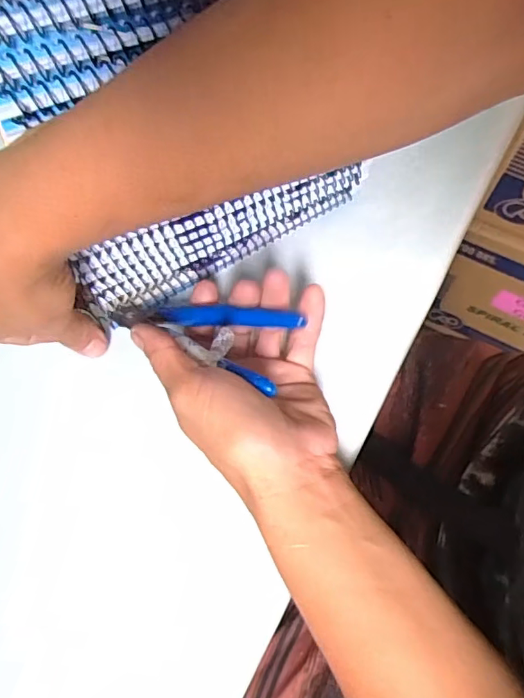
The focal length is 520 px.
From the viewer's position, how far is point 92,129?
175mm

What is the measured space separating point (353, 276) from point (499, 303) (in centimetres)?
64.7

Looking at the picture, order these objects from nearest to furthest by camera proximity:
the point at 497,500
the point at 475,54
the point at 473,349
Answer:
the point at 475,54 → the point at 497,500 → the point at 473,349

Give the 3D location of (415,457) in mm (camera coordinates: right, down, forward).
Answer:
(122, 86, 412)

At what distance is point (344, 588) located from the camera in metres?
0.214

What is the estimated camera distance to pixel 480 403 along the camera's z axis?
0.433 metres

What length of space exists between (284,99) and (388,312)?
208 millimetres

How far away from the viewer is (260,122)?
6.60 inches

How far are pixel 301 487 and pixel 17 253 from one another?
0.148 meters

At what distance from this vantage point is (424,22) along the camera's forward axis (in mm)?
154

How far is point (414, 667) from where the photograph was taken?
0.208 metres

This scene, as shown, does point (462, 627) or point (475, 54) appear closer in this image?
point (475, 54)

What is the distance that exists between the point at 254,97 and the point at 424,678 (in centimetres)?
22.7

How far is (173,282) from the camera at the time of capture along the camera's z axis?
1.081 ft

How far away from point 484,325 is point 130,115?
914mm

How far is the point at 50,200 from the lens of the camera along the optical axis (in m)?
0.180

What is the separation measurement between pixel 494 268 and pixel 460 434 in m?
0.508

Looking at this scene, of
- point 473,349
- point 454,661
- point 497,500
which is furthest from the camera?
point 473,349

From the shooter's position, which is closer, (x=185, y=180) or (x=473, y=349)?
(x=185, y=180)

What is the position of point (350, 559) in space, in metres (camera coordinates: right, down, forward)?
(0.038, 0.090, 0.220)

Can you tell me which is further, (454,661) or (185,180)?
(454,661)

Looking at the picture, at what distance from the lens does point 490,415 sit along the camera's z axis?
0.429 m

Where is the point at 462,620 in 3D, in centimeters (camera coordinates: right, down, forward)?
(8.8, 11.9, 22.7)
